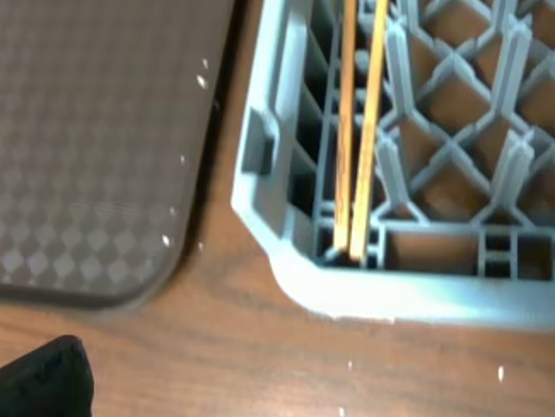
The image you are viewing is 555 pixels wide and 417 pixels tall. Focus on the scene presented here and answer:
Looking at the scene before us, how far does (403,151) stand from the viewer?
310mm

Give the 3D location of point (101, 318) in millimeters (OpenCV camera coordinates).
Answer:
(-99, 63, 338)

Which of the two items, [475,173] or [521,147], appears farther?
[475,173]

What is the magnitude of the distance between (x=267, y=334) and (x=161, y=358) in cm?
6.2

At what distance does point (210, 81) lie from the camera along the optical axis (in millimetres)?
358

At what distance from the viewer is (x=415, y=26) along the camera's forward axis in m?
0.310

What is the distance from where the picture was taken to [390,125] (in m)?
0.311

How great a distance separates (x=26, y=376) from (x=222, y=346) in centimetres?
23.1

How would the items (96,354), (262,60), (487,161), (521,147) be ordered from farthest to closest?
(96,354)
(487,161)
(262,60)
(521,147)

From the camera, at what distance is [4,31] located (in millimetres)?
415

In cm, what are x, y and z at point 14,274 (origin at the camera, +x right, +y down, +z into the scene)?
(-15.6, 3.9, 35.8)

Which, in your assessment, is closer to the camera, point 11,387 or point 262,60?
point 11,387

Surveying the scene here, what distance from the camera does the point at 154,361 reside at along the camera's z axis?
323 mm

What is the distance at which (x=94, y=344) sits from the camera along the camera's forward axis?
0.336m

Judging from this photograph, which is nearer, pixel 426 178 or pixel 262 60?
pixel 262 60

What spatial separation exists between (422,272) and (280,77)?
12.5 cm

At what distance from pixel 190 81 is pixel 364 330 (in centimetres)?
19.1

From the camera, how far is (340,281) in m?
0.275

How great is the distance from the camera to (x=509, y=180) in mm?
239

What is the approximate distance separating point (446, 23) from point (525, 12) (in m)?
0.047

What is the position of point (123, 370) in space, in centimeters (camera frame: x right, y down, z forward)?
(-8.4, 8.9, 32.7)

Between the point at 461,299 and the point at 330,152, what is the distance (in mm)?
110

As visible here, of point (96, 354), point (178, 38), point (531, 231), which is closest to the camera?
point (531, 231)
